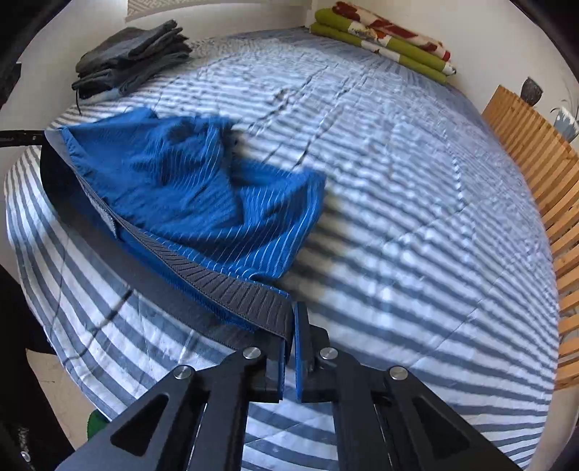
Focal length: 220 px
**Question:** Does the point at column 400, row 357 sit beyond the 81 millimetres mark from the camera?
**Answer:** yes

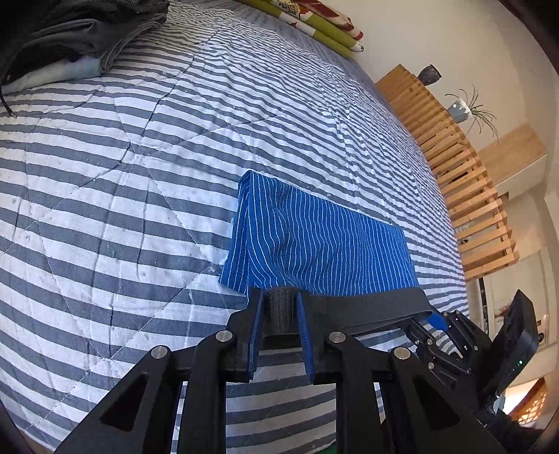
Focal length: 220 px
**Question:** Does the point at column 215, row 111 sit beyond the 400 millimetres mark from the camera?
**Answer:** no

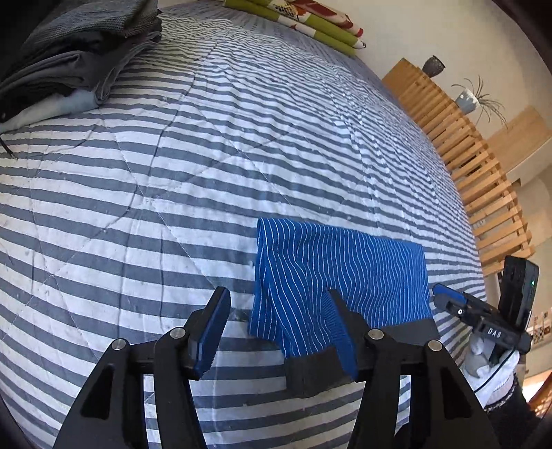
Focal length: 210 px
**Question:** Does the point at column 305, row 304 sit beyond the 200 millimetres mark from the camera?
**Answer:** no

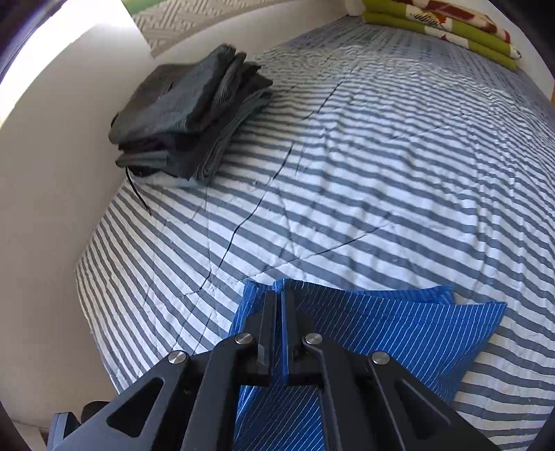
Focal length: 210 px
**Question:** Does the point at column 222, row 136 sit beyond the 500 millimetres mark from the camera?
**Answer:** no

